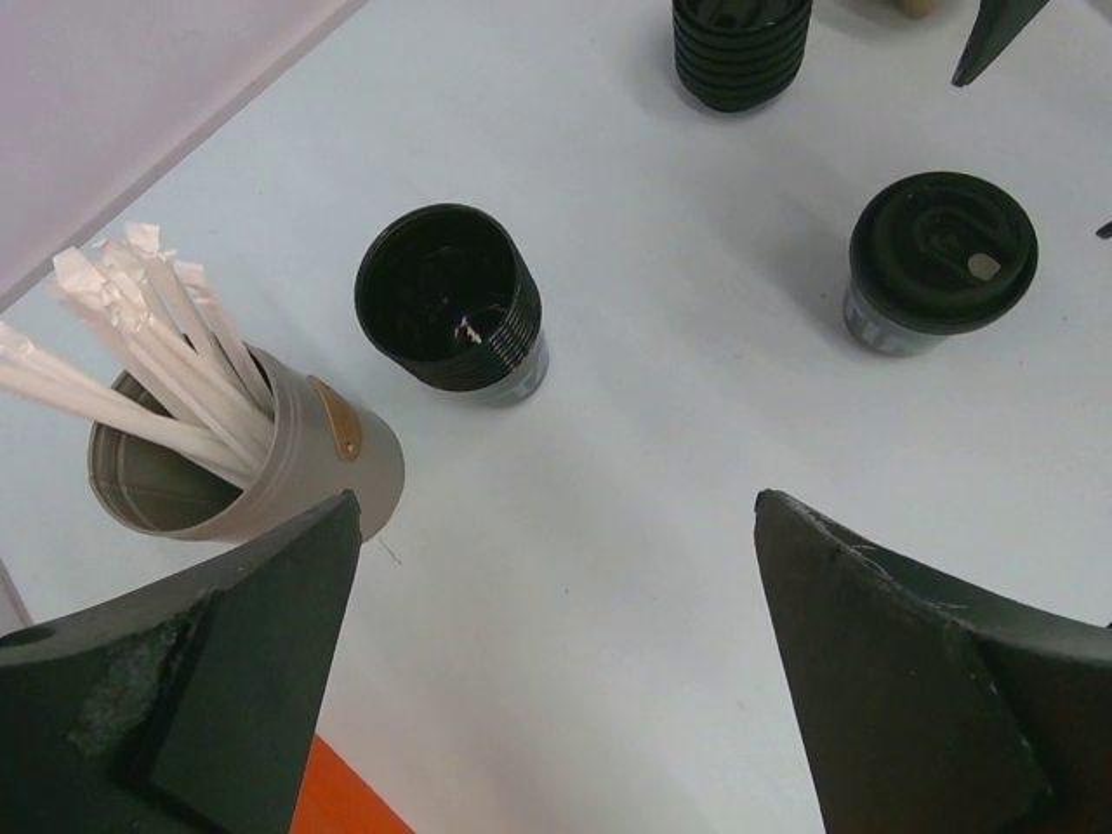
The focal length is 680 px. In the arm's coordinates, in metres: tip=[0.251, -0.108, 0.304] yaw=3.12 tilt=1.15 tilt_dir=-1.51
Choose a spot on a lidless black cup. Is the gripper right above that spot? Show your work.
Lidless black cup: pixel (447, 294)
Where the gripper would land: (645, 568)
Error right in the picture: about -0.109 m
Error up in the picture: about 0.160 m
Picture right, in the arm's axes = (cos(yaw), sin(yaw)) = (cos(3.12), sin(3.12)) = (-1.000, 0.022)
Picture up, in the arm's axes = (-sin(yaw), cos(yaw)) = (-0.022, -1.000)
Move = error right * picture right + error up * picture up = -0.109 * (-1.000, 0.022) + 0.160 * (-0.022, -1.000) = (0.105, -0.162) m
Target = tip + move = (0.251, -0.108) + (0.105, -0.162) = (0.356, -0.270) m
Length of the move = sqrt(0.105^2 + (-0.162)^2) = 0.193 m
Lined up (within 0.02 m)? 0.193 >= 0.02, so no
